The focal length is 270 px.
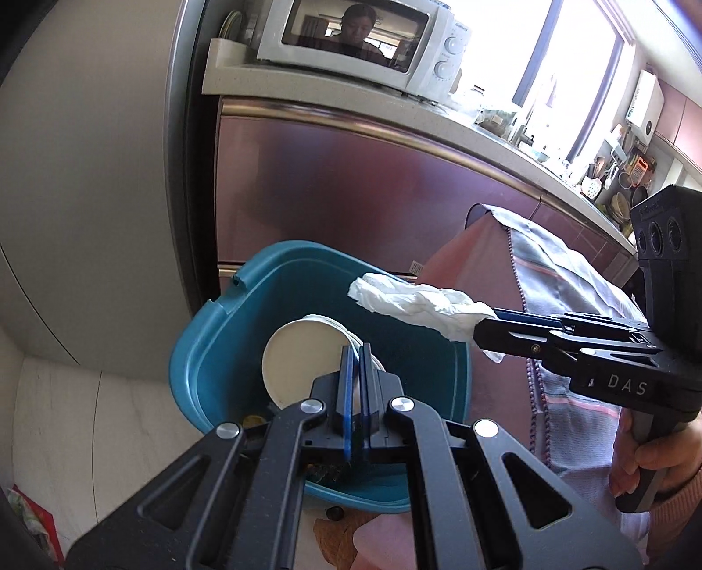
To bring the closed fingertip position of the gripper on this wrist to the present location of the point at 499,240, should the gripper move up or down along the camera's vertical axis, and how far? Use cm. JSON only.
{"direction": "up", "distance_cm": 8.0}

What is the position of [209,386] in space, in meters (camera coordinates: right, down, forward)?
(-0.101, 0.073, 0.160)

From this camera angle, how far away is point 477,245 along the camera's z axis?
0.305 m

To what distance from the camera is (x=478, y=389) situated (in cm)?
18.9

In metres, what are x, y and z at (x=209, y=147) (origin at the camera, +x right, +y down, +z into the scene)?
(-0.240, -0.225, 0.360)

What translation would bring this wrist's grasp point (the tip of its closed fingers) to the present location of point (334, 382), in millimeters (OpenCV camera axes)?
(-7, 5, -29)

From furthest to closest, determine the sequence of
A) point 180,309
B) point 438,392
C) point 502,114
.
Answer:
1. point 502,114
2. point 180,309
3. point 438,392

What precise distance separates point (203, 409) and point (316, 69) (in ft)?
1.961

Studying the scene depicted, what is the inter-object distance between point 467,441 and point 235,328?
6.98 inches

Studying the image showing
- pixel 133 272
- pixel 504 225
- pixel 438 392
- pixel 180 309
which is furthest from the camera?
pixel 180 309

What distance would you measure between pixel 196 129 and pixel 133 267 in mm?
246

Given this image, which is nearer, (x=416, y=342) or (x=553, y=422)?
(x=553, y=422)

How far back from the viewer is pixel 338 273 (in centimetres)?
24.9

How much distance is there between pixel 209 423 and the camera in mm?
123

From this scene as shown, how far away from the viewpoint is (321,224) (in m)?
0.483

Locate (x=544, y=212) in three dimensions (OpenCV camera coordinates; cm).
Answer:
(50.7, -18.6, 56.5)

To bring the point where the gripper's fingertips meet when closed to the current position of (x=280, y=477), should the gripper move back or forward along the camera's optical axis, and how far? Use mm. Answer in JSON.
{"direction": "back", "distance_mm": 80}

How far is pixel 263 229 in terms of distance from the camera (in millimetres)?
465

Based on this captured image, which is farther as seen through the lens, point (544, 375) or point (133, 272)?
point (133, 272)

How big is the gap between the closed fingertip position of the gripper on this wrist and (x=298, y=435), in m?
0.067

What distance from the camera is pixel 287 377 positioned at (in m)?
0.132

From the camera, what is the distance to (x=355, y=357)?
0.119 meters

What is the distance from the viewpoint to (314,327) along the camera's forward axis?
13.4 centimetres

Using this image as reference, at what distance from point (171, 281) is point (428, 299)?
0.431 meters

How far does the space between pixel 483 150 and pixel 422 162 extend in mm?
130

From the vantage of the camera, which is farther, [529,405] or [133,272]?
[133,272]

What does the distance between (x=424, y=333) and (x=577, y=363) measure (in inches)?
6.40
